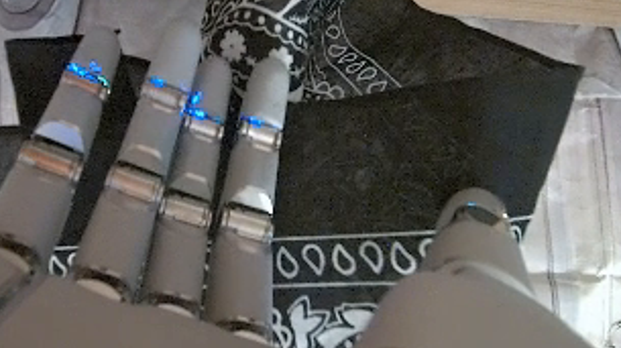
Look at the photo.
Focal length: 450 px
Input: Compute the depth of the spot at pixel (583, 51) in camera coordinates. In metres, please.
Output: 0.499 m
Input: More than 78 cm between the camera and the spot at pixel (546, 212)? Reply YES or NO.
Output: NO
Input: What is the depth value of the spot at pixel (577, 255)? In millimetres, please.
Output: 457 mm
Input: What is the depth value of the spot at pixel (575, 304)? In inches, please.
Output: 17.6 in
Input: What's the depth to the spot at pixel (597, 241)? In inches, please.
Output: 18.2 in
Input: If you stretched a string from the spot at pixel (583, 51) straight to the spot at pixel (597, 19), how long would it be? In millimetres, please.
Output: 28 mm
